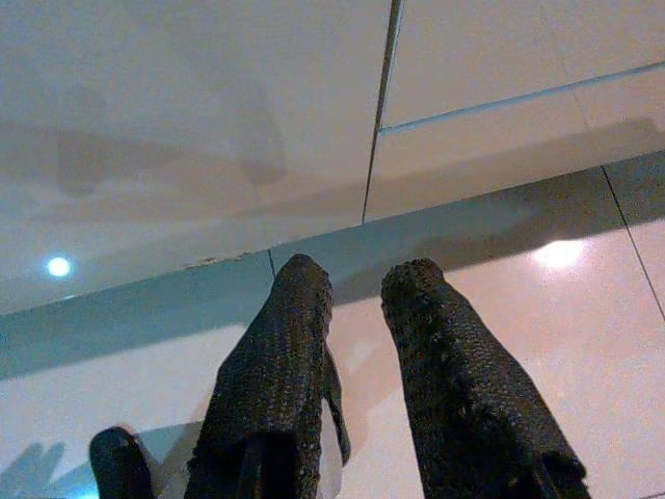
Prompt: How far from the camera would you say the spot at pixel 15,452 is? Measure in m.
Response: 0.621 m

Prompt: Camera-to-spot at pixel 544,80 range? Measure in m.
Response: 0.289 m

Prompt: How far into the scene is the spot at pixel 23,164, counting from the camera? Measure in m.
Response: 0.232 m

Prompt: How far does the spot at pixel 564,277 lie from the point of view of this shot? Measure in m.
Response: 0.642 m

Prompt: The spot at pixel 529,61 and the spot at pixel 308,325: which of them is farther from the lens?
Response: the spot at pixel 529,61

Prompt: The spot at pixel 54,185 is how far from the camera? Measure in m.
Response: 0.261 m

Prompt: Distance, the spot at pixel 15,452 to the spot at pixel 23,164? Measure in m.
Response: 0.611 m

